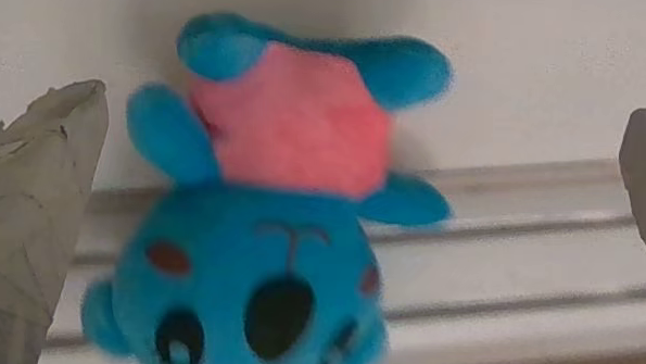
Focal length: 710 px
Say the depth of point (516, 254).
About 0.351 m
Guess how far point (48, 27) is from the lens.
About 0.311 m
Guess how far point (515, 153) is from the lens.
About 0.350 m
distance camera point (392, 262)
About 0.338 m
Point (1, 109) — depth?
About 0.306 m
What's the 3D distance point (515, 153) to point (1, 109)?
About 0.240 m
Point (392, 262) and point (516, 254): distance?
About 0.063 m
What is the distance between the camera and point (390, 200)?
About 0.306 m
